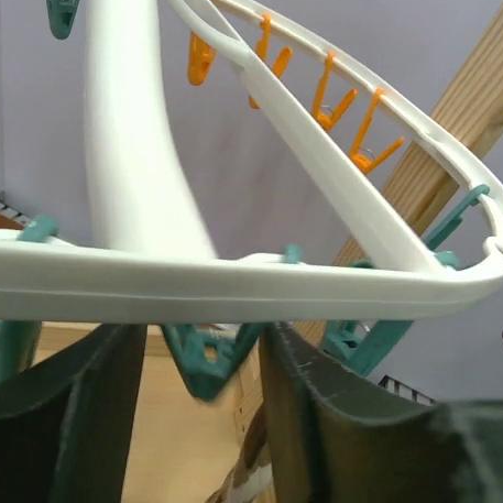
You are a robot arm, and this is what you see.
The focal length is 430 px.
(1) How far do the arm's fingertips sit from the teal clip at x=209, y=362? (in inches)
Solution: 1.3 in
